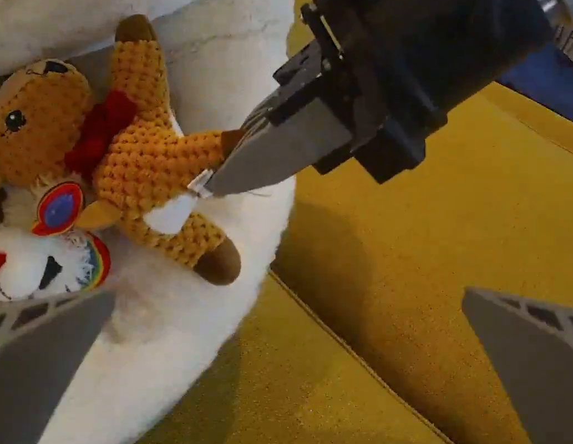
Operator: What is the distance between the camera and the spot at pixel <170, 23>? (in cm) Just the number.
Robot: 37.4
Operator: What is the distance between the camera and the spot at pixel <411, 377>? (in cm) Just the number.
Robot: 48.1
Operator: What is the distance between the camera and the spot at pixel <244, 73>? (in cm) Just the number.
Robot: 38.9
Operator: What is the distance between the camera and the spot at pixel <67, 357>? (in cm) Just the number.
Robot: 10.1
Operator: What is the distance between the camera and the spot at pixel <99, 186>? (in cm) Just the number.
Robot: 27.2
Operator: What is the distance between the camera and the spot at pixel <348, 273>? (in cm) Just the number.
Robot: 52.9
